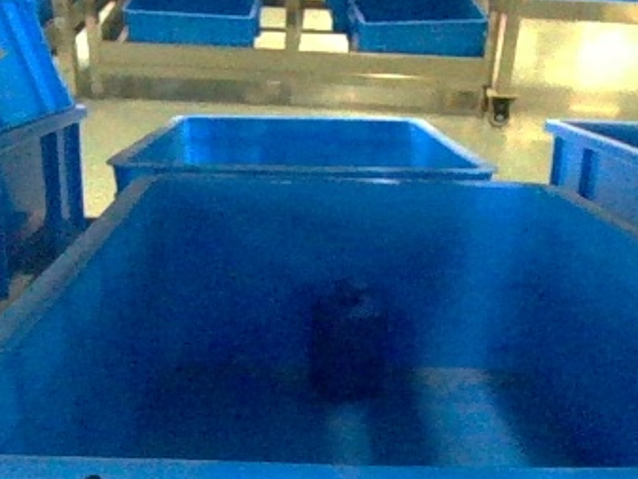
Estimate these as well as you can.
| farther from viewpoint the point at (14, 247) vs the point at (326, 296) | point at (14, 247) |
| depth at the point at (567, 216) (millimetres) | 541 |
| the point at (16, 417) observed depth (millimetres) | 252 |
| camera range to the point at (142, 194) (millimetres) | 527 |
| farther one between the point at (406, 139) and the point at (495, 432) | point at (406, 139) |
